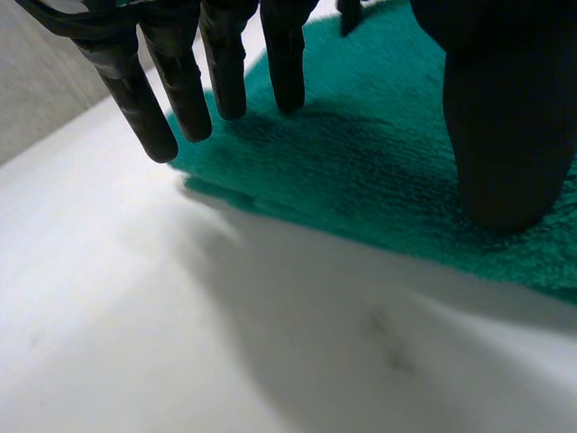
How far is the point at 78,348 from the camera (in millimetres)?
171

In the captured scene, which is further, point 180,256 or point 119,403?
point 180,256

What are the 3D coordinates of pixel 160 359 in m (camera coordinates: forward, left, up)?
(0.152, 0.056, -0.061)

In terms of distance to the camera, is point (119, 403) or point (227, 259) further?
point (227, 259)

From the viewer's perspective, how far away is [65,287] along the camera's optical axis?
0.704ft

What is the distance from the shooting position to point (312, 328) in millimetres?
146

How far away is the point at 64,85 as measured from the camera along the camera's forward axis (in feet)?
1.92

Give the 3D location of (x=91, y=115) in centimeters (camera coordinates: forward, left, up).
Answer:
(56.3, 31.7, 16.6)

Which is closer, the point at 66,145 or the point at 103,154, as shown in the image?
the point at 103,154

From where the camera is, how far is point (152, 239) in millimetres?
216

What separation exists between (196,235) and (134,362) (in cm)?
7.5

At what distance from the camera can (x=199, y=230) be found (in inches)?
8.17

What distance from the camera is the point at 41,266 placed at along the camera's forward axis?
24.7 centimetres

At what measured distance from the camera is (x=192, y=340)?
6.12 inches

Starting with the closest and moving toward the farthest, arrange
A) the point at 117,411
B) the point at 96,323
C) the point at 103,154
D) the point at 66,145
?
the point at 117,411 < the point at 96,323 < the point at 103,154 < the point at 66,145

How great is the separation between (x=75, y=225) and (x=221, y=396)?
20.8 cm

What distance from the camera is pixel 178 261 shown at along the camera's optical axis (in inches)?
7.65

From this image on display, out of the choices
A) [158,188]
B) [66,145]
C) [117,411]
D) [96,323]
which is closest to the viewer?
[117,411]

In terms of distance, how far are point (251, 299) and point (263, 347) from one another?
25mm

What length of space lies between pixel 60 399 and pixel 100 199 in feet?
0.58

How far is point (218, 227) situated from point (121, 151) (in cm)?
21.9

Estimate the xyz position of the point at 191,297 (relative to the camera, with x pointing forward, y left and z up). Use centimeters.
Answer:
(17.3, 4.8, -3.8)

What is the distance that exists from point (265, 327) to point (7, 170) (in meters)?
0.57
